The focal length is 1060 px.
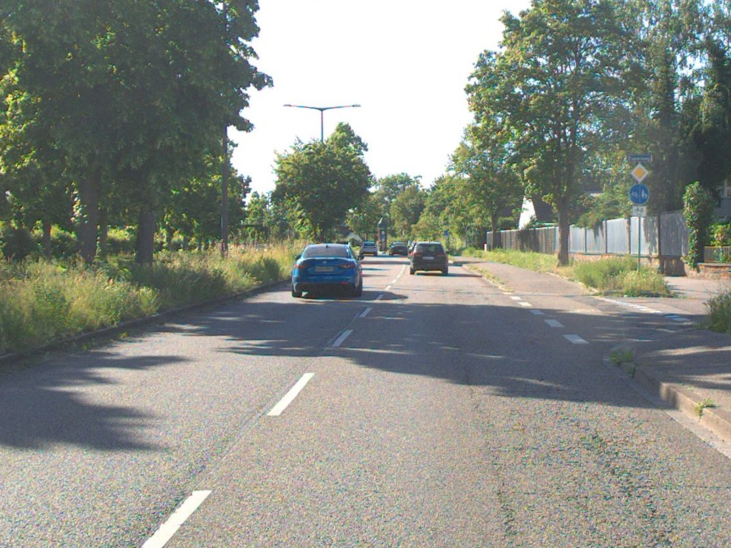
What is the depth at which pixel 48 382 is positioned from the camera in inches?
500

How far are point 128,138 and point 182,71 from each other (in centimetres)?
182

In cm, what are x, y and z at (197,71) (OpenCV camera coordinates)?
(-347, -401, 2230)

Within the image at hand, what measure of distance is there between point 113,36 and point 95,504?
16.6 metres

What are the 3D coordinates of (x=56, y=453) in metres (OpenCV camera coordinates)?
(-2.33, 1.29, 8.31)

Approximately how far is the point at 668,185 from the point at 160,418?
36424mm

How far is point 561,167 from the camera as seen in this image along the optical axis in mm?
41860

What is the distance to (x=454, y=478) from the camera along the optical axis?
702 centimetres

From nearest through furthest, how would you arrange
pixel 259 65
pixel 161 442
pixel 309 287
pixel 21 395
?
pixel 161 442 → pixel 21 395 → pixel 259 65 → pixel 309 287

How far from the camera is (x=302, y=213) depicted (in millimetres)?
79510

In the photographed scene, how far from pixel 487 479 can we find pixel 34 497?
285cm

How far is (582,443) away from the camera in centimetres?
824

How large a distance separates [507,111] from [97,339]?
95.8 ft

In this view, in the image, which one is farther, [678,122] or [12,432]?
[678,122]

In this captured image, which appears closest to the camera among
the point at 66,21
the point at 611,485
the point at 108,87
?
the point at 611,485

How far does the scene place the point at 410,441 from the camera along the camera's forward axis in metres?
8.39

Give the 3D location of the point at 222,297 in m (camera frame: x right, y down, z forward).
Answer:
(-3.56, 0.57, 27.08)

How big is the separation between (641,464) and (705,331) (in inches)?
433

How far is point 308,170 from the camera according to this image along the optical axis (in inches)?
3049

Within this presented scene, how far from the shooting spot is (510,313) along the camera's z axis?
22759mm

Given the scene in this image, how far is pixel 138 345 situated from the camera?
1701cm

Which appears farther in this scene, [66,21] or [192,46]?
[192,46]

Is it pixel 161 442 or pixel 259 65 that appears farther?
pixel 259 65
